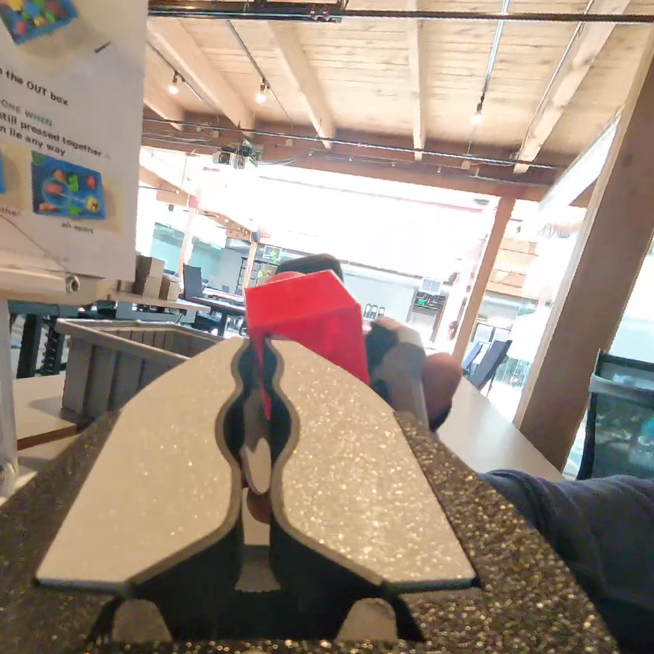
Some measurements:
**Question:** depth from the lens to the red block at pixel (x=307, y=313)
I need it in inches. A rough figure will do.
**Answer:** Approx. 5 in

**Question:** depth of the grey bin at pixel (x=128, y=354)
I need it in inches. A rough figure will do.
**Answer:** Approx. 18 in

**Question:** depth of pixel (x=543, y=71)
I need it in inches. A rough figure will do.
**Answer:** Approx. 180 in

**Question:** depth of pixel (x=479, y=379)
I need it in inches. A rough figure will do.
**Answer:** Approx. 96 in

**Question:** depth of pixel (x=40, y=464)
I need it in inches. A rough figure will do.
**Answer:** Approx. 13 in

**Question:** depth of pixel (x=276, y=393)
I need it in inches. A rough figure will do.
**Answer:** Approx. 4 in

